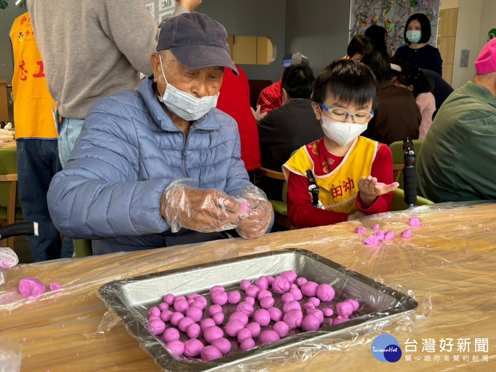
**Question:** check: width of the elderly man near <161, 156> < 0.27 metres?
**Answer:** no

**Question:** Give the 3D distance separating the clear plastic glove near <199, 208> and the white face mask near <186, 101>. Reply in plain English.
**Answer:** The clear plastic glove near <199, 208> and the white face mask near <186, 101> sit about 0.35 metres from each other.

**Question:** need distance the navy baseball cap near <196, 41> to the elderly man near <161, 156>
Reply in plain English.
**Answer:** Taking depth into account, the navy baseball cap near <196, 41> and the elderly man near <161, 156> are 0.32 metres apart.

